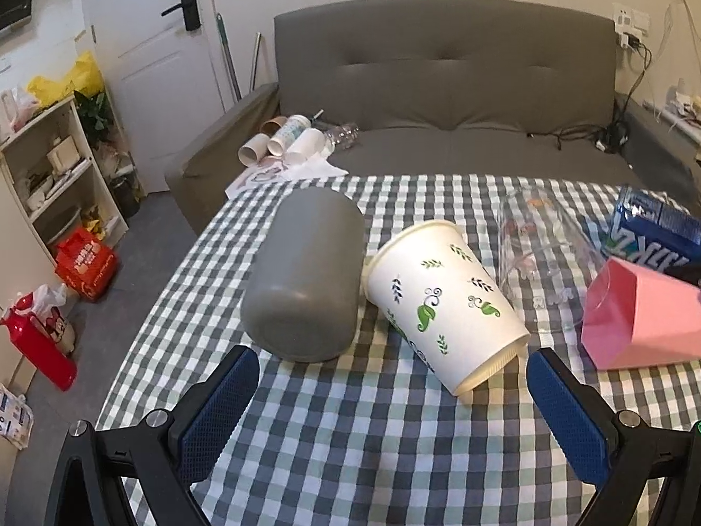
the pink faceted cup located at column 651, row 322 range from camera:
13.3 cm.
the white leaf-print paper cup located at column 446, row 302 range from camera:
15.7 cm.
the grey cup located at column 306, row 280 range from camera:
16.7 cm.
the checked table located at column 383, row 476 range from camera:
14.3 cm.
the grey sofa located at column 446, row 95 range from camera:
92.1 cm.
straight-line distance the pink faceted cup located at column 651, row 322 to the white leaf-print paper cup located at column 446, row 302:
11.7 cm.
